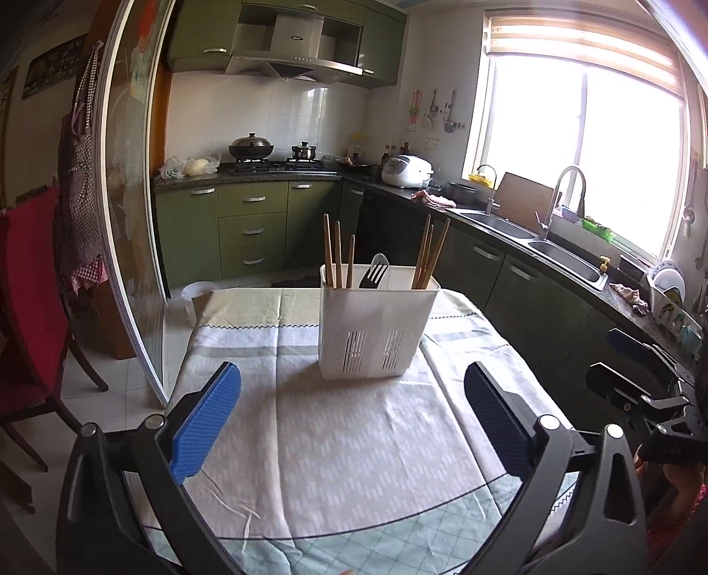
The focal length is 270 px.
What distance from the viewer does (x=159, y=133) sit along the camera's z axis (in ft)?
4.435

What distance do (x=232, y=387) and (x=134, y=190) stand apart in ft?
4.327

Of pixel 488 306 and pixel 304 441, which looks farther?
pixel 488 306

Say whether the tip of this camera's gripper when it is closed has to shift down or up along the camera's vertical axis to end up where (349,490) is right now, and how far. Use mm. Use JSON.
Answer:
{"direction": "down", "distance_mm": 184}

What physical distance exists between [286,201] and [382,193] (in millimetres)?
645

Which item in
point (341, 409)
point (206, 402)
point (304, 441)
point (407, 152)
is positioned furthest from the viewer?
point (407, 152)

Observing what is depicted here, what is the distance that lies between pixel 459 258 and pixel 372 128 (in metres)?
1.660

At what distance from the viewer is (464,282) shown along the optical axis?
112.5cm

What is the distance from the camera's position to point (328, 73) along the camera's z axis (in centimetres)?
155.1

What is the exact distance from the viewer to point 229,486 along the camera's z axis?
0.709ft

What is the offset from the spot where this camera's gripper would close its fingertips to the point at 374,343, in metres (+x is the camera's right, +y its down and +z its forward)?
(0.029, 0.034, 0.219)

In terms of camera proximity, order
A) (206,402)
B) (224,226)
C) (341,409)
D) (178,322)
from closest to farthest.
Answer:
(206,402), (341,409), (178,322), (224,226)

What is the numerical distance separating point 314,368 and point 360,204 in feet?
4.770

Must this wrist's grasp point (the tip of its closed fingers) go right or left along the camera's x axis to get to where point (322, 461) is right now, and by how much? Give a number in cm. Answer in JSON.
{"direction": "left", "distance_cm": 3.3}

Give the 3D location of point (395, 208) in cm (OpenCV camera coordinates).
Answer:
(23.6, -44.0, 142.3)

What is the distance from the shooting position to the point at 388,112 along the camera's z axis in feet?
6.342

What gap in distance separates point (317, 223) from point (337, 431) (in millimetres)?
1754

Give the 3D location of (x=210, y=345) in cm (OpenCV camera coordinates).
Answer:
(-23.2, 9.1, 39.8)

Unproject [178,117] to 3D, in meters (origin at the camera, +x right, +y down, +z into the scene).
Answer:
(-1.285, -1.283, 1.413)

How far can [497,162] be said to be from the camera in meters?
1.461

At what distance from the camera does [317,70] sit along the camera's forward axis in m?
1.486

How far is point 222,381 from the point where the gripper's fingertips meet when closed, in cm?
6.2

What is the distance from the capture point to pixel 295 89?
5.750ft

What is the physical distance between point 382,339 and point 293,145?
85.18 inches

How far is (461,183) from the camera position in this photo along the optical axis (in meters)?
1.623

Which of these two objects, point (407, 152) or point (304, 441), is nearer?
point (304, 441)

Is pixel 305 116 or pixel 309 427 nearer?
pixel 309 427
